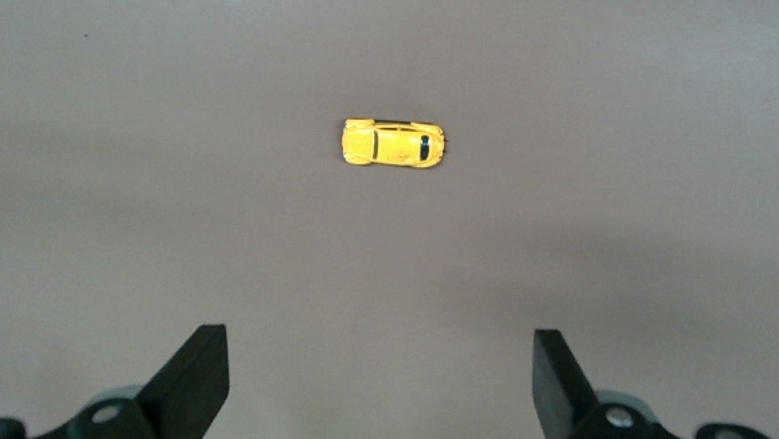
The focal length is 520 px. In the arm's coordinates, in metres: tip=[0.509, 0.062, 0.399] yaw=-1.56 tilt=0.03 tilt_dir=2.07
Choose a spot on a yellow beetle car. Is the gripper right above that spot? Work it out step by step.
Yellow beetle car: at (413, 144)
Going straight down, the gripper lands at: (415, 160)
Offset right in the picture ≈ -0.002 m
Offset up in the picture ≈ 0.016 m
Picture right, in the arm's axes = (cos(yaw), sin(yaw)) = (cos(-1.56), sin(-1.56)) = (0.011, -1.000)
Picture up, in the arm's axes = (-sin(yaw), cos(yaw)) = (1.000, 0.011)
Move = offset right · picture right + offset up · picture up = -0.002 · (0.011, -1.000) + 0.016 · (1.000, 0.011) = (0.016, 0.002) m
New position = tip + move = (0.509, 0.062) + (0.016, 0.002) = (0.525, 0.064) m
Distance to move = √(0.016² + 0.002²) = 0.016 m
Lined up (within 0.02 m)? 0.016 < 0.02, so yes
